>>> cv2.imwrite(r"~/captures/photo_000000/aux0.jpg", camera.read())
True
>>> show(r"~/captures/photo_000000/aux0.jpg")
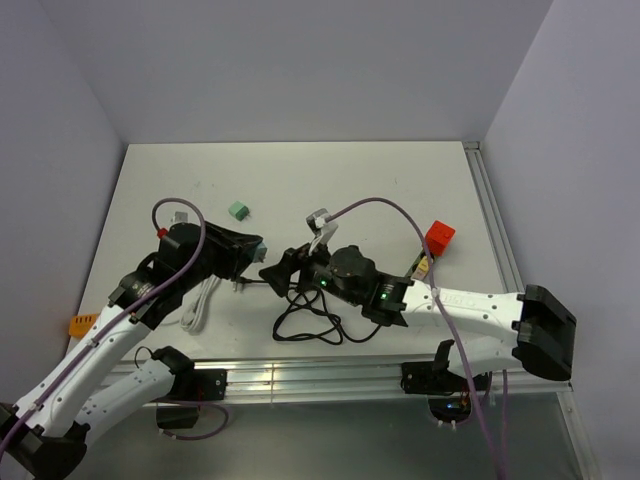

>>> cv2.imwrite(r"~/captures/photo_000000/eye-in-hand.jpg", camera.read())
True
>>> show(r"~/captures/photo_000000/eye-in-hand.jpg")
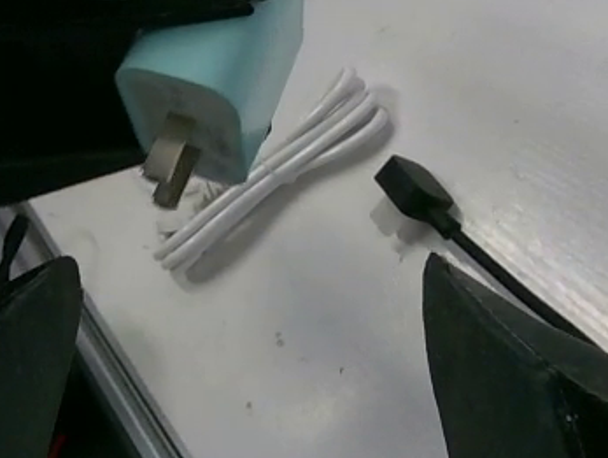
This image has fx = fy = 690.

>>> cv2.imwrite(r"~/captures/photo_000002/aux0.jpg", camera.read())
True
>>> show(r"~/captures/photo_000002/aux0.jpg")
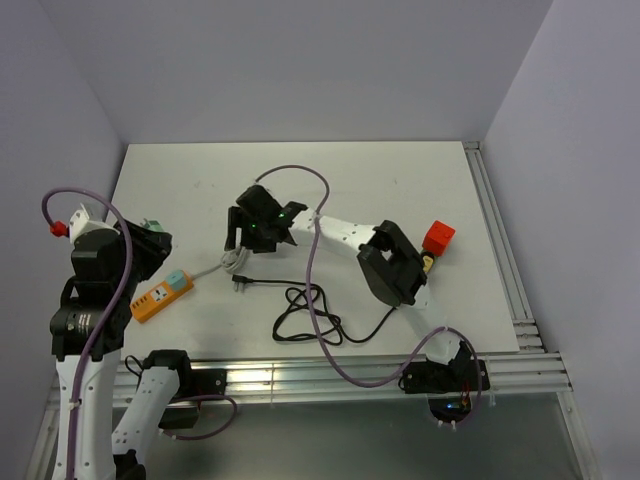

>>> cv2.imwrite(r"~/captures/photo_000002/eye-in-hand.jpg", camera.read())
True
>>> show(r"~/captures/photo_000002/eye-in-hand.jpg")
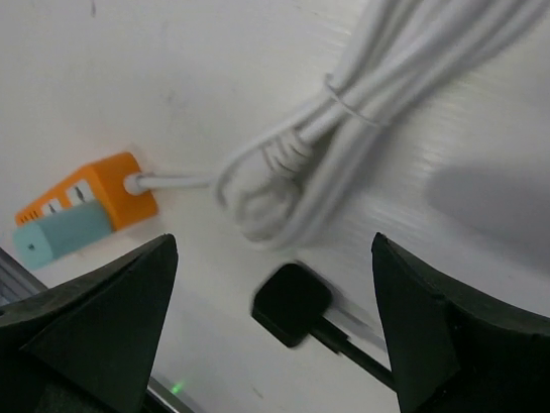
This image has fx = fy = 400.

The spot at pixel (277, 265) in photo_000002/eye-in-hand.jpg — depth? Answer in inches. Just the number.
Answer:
9.2
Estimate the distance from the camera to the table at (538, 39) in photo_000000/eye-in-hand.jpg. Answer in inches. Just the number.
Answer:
15.6
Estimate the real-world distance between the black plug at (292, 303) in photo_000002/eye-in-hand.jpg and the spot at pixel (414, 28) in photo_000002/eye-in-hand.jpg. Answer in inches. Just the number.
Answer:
5.5
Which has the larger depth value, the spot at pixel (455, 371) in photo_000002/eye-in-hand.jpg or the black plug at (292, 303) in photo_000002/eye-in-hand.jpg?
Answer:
black plug at (292, 303) in photo_000002/eye-in-hand.jpg
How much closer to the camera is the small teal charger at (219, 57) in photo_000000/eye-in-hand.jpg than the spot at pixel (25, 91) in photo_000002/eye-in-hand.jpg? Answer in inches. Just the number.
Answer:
7.6
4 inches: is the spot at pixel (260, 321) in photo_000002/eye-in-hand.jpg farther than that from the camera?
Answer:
yep
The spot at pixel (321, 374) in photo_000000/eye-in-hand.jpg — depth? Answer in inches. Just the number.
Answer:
15.0
